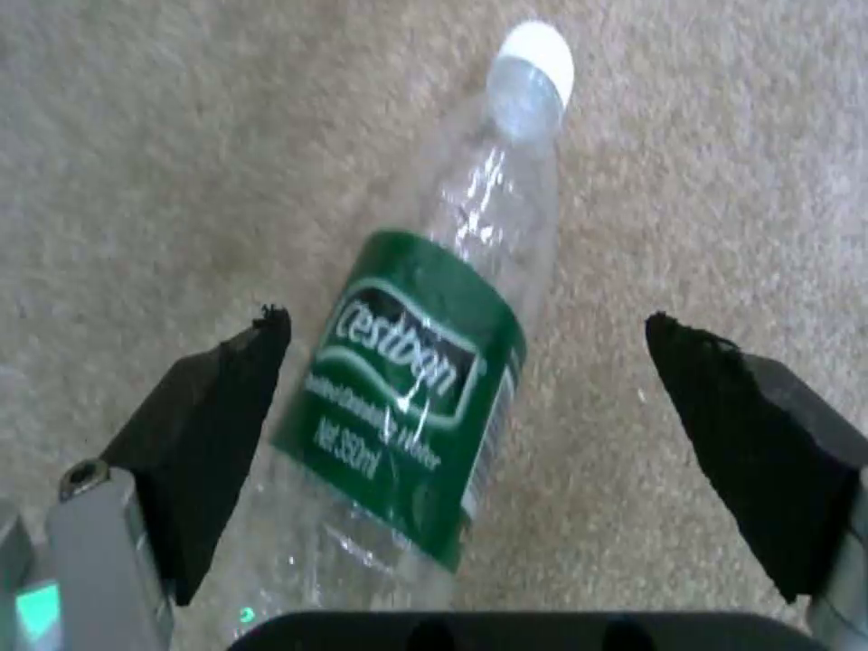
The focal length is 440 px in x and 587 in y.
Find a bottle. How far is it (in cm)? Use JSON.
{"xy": [363, 507], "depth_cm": 9.7}
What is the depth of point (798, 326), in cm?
19.5
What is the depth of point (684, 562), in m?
0.170
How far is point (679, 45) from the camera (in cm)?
21.0
